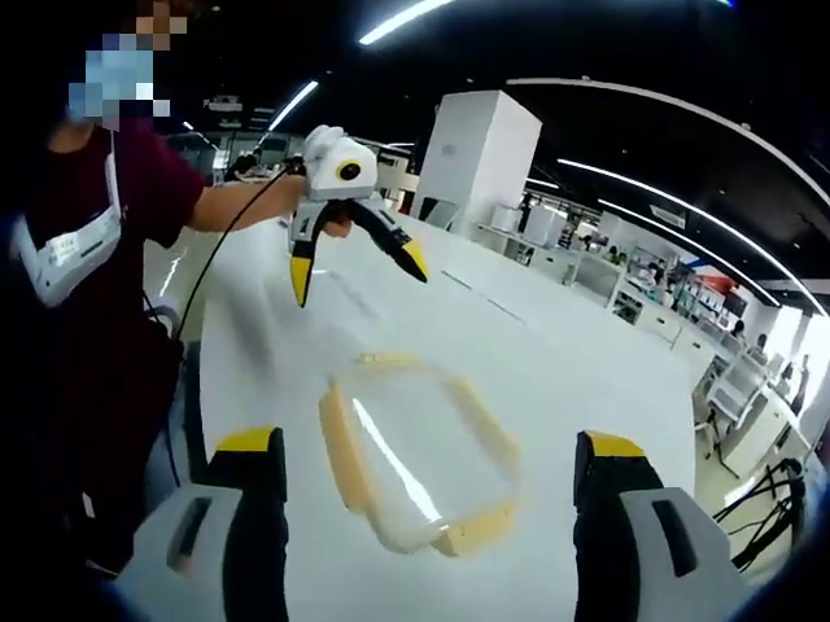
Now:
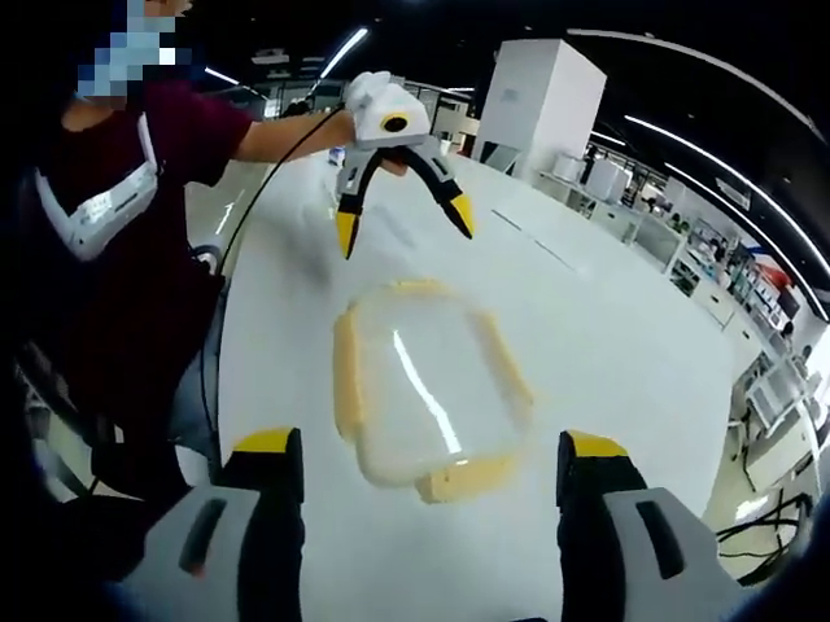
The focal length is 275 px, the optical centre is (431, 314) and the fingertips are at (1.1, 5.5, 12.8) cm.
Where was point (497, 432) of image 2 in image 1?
[492, 488]
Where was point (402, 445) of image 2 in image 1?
[413, 508]
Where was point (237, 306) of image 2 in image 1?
[211, 380]
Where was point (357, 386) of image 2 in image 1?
[357, 463]
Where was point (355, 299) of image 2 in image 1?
[334, 377]
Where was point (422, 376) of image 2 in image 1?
[413, 447]
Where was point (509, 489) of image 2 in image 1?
[516, 532]
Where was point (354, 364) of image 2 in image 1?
[349, 440]
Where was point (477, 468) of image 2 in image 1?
[486, 519]
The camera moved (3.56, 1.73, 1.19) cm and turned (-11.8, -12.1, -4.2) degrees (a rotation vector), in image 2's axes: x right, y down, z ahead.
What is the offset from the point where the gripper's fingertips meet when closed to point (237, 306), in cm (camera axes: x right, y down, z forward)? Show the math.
Match in image 1: (211, 380)
Lens distortion: too large to triangulate
Depth ≈ 24.7 cm
Right of the camera ≈ -21.3 cm
Down from the camera ≈ -0.9 cm
Offset = (right, down, depth) - fingertips = (-21.3, -0.9, 24.7) - (1.1, 5.5, 12.8) = (-22.4, -6.4, 11.9) cm
Would closing now pinch that exact spot? no
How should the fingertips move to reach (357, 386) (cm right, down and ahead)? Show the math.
Match in image 1: (357, 463)
Lens distortion: too large to triangulate
Depth ≈ 20.3 cm
Right of the camera ≈ -5.8 cm
Down from the camera ≈ 5.7 cm
Offset = (right, down, depth) - fingertips = (-5.8, 5.7, 20.3) - (1.1, 5.5, 12.8) = (-6.9, 0.2, 7.5) cm
Would closing now pinch that exact spot? no
